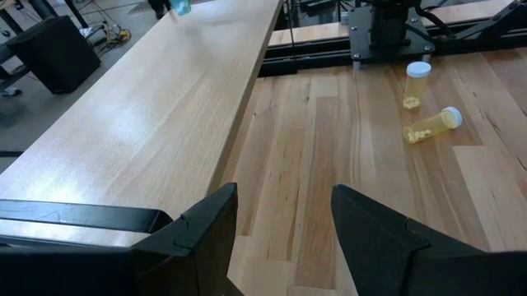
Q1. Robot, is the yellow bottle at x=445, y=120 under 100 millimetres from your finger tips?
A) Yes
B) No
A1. B

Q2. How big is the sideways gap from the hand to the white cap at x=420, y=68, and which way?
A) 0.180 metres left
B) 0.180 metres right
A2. B

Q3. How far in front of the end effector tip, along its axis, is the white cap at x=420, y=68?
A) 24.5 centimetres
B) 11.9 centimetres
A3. A

